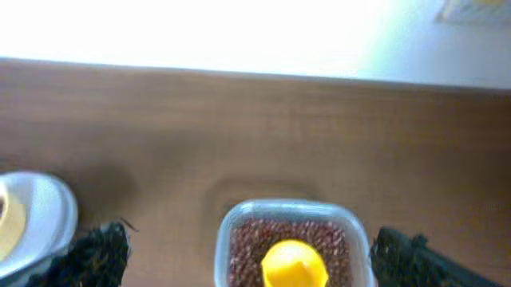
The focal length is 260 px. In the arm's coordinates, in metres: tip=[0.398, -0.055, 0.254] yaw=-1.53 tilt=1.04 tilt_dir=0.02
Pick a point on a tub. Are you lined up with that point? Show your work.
Tub: pixel (227, 238)
Spot straight below the gripper: below the picture
Offset right in the picture ≈ -0.022 m
Offset up in the picture ≈ 0.050 m
Picture right, in the arm's axes = (cos(yaw), sin(yaw)) = (cos(-1.53), sin(-1.53)) = (0.041, -0.999)
Picture up, in the arm's axes = (-sin(yaw), cos(yaw)) = (0.999, 0.041)
Move = offset right · picture right + offset up · picture up = -0.022 · (0.041, -0.999) + 0.050 · (0.999, 0.041) = (0.049, 0.024) m
Target = tip + move = (0.398, -0.055) + (0.049, 0.024) = (0.447, -0.031) m
Length of the move = √(0.049² + 0.024²) = 0.055 m
Lined up (within 0.02 m)? 0.055 ≥ 0.02, so no
